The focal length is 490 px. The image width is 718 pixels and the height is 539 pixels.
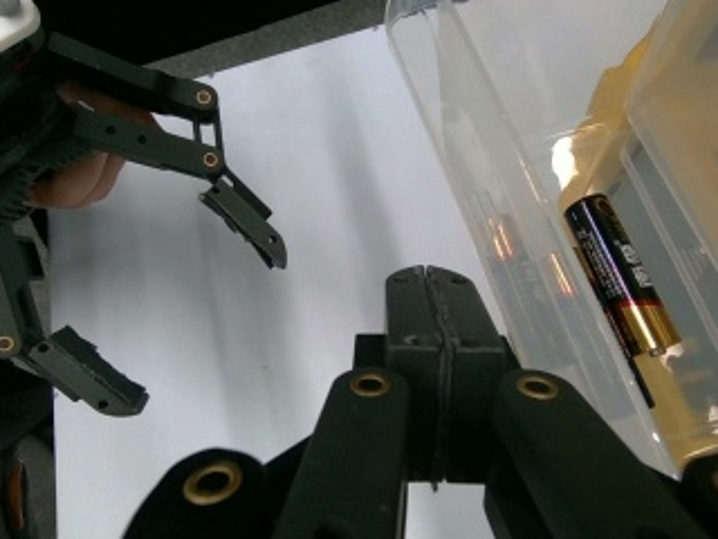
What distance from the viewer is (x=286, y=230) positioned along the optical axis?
0.31 metres

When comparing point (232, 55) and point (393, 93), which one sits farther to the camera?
point (232, 55)

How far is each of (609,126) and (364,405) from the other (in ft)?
0.57

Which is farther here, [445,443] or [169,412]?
[169,412]

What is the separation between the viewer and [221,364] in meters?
0.28

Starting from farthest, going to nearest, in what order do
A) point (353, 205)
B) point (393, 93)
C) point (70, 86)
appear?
point (393, 93) > point (353, 205) > point (70, 86)

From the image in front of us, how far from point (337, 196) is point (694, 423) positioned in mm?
222

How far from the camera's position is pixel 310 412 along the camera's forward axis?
26.7cm

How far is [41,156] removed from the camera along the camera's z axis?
0.550 feet

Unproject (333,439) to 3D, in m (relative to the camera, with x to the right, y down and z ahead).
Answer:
(-0.003, 0.022, 0.063)

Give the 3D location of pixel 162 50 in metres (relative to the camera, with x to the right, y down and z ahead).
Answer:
(-0.438, -0.490, 1.100)

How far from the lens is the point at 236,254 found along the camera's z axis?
0.31 m

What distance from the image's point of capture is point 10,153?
157 mm

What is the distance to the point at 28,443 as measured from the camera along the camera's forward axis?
14.80 inches

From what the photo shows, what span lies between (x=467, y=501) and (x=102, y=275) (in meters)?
0.26

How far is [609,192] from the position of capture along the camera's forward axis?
0.22 m

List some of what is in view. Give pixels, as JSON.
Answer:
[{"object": "clear drawer", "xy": [485, 169]}, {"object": "battery", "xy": [620, 290]}]

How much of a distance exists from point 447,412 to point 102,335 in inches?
10.88
